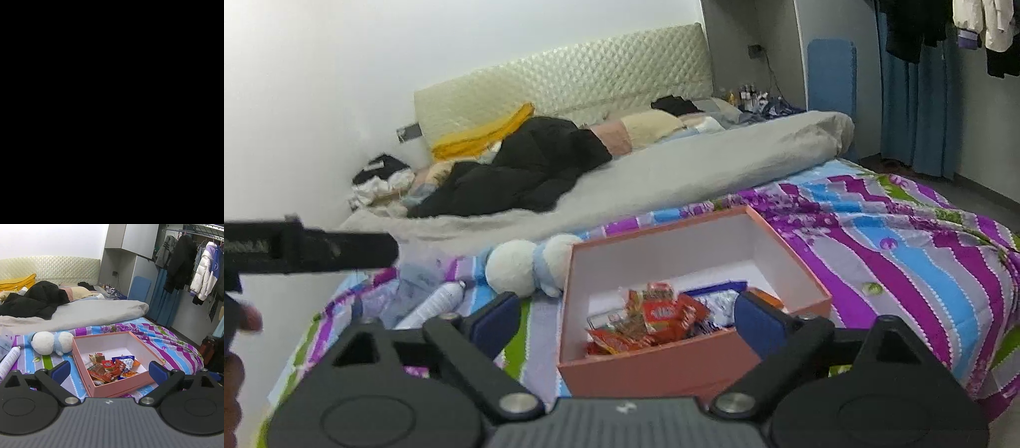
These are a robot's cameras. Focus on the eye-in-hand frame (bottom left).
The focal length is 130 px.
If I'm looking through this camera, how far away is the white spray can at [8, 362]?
Around 44.3cm
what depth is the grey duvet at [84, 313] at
Around 97.2cm
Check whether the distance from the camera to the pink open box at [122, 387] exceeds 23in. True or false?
False
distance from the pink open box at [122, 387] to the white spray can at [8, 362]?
Around 52.4cm
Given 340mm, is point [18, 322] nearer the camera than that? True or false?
False
